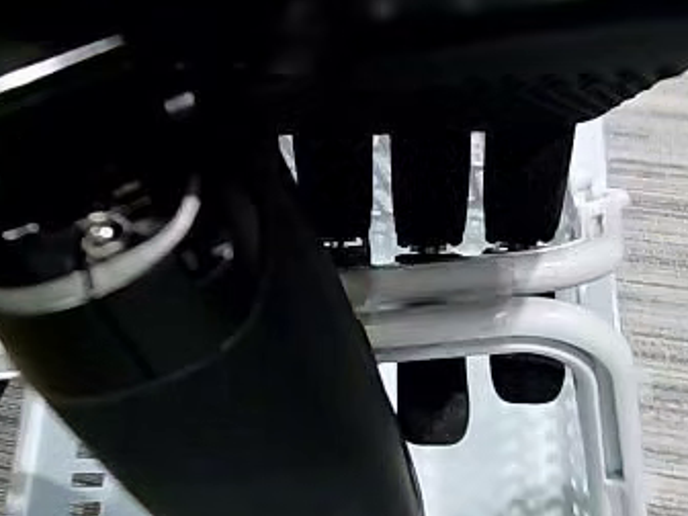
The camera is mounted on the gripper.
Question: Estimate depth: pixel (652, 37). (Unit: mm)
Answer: 55 mm

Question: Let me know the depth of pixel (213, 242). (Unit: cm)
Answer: 5.3 cm

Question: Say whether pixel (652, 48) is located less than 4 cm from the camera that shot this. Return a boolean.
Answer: False

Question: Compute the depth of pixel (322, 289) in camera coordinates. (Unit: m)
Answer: 0.062 m

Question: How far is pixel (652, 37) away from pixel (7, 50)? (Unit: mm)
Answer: 55 mm

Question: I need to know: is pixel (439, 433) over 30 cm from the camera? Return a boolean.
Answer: False

